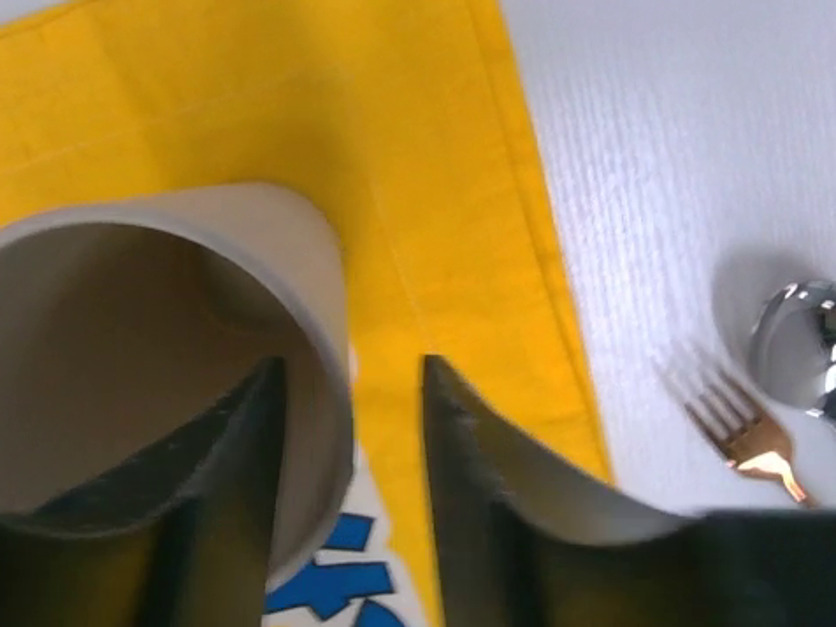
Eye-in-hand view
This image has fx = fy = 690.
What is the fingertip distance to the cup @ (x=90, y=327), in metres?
0.083
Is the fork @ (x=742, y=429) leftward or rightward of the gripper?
right
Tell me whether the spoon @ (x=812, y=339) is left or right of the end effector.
right
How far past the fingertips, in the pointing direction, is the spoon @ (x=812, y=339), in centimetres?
4.6
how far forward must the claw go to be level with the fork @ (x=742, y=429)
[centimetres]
4.0
